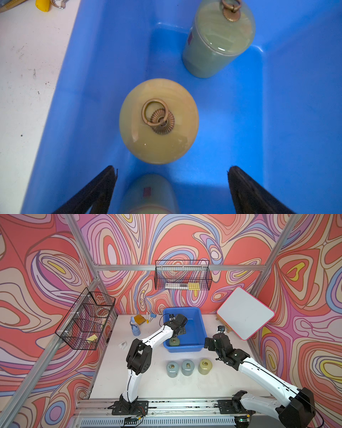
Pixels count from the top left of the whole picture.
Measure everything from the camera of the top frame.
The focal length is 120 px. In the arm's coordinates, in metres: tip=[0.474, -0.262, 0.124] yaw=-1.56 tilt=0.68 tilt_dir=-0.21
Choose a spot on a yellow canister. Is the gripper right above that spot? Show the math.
Yellow canister: at (159, 120)
Going straight down, the gripper lands at: (168, 166)
Offset right in the image ≈ -0.010 m
Offset up in the image ≈ 0.039 m
Image right, in the arm's axes = (cos(yaw), sin(yaw)) = (cos(-1.56), sin(-1.56)) = (0.011, -1.000)
Image up, in the arm's axes = (-sin(yaw), cos(yaw)) = (1.000, 0.011)
Move = offset right × image right + offset up × image up = -0.010 × (0.011, -1.000) + 0.039 × (1.000, 0.011) = (0.039, 0.010) m
Goal = tip + move = (0.474, -0.262) + (0.039, 0.010) = (0.513, -0.252) m
Length of the move = √(0.039² + 0.010²) = 0.040 m
Lined up (within 0.02 m)? 0.040 ≥ 0.02, so no
